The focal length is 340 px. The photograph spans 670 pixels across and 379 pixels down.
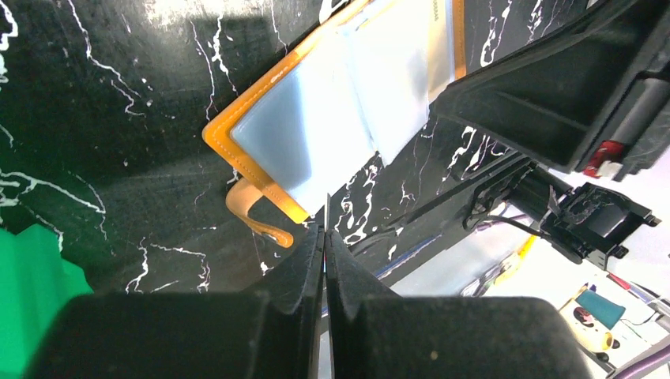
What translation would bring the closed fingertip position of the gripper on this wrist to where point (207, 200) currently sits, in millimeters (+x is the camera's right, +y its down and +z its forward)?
(-63, -14, 33)

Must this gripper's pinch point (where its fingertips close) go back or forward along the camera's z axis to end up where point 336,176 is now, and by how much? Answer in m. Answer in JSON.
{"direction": "forward", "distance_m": 0.070}

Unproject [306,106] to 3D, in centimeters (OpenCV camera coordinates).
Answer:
(-1.1, -4.3, 17.0)

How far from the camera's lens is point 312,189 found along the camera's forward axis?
211 mm

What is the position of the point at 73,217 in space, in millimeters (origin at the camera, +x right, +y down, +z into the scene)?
(-110, 11, 145)

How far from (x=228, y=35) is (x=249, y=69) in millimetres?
17

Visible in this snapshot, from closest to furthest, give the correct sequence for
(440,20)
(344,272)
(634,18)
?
(344,272)
(634,18)
(440,20)

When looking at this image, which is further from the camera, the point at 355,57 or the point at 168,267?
the point at 168,267

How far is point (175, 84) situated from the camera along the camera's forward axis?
0.14 metres

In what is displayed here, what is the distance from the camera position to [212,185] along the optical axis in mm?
179

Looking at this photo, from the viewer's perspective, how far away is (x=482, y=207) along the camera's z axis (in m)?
0.45

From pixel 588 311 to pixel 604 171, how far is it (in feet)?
9.36

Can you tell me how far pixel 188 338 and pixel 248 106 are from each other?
5.36 inches

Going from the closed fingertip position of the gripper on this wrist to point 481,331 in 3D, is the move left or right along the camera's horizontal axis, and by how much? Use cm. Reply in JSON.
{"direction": "right", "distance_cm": 1.6}

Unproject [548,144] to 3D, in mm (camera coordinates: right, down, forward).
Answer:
(115, -26, 177)

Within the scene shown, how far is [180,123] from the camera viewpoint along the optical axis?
148 mm

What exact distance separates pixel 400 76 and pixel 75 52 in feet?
0.50

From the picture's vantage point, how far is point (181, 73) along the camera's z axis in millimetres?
135

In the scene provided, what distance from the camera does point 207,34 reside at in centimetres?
13.2

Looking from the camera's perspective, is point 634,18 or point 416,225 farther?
point 416,225

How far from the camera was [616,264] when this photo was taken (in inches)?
14.19

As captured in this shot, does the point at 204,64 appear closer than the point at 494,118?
Yes

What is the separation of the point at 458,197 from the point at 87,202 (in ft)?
1.18

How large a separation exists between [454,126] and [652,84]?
6.17 inches

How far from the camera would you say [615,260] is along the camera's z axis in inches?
14.22

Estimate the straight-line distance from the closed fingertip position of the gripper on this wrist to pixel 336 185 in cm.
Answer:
8.0

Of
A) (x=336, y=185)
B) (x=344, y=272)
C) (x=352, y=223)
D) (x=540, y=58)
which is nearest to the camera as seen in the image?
(x=344, y=272)
